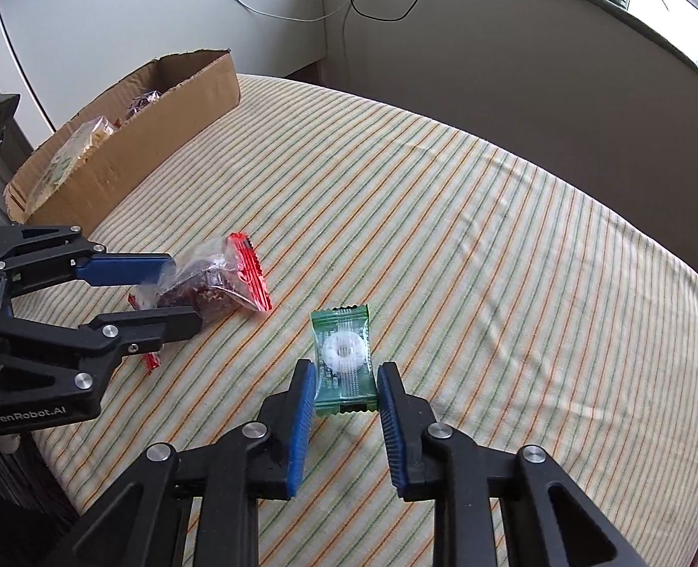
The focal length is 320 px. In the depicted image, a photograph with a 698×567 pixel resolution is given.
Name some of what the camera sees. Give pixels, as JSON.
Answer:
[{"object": "white ring", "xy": [343, 357]}]

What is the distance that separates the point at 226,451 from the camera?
67 millimetres

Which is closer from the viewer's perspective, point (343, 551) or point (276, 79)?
point (343, 551)

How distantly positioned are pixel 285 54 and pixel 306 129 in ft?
1.590

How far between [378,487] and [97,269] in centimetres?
17.5

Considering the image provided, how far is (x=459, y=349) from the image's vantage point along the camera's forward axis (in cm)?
15.2

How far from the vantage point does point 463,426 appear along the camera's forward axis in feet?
0.431

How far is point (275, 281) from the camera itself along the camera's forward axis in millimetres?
174

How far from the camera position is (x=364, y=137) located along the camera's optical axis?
0.788 feet

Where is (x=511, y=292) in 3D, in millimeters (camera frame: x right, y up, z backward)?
(94, -5, -167)

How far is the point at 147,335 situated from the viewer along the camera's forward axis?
11.4 centimetres

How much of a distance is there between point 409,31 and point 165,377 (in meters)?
0.685

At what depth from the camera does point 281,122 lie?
10.13 inches

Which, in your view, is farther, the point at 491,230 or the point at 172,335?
the point at 491,230

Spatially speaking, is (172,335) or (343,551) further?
(172,335)

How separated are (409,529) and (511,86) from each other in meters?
0.655

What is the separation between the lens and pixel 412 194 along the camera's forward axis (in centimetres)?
20.6

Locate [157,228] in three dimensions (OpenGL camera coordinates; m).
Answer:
(-0.140, 0.041, -0.199)
